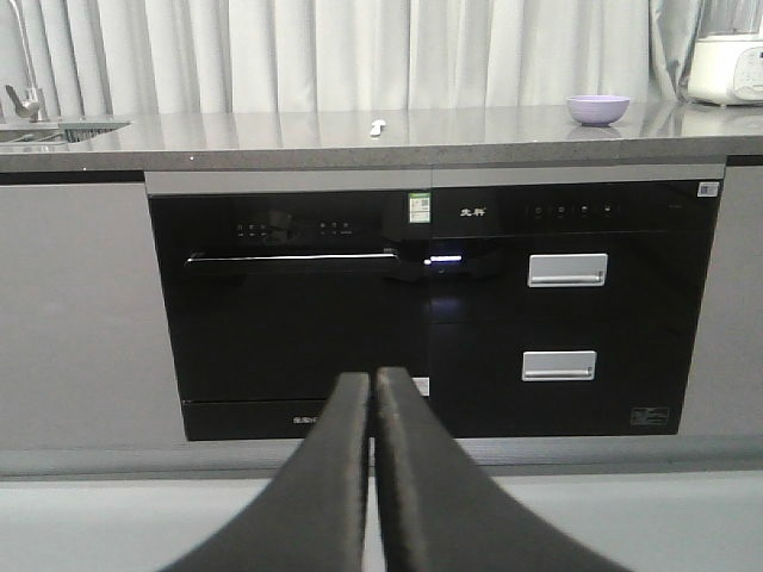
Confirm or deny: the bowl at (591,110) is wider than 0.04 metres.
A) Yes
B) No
A
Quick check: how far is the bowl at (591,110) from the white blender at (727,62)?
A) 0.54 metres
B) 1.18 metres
A
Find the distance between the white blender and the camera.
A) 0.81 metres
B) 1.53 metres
B
